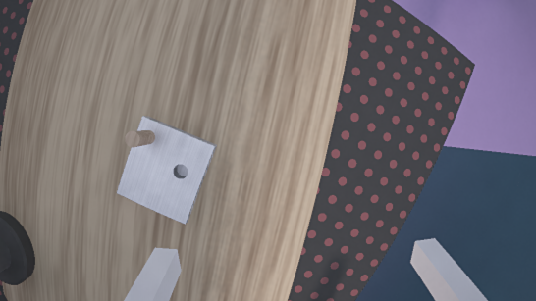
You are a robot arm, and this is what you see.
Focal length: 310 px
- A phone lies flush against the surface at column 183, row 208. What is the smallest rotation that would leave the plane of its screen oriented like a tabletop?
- 0°
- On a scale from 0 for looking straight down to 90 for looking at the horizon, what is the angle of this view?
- 6°
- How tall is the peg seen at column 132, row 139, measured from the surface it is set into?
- 0.04 metres
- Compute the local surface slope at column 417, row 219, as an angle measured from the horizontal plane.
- 90°
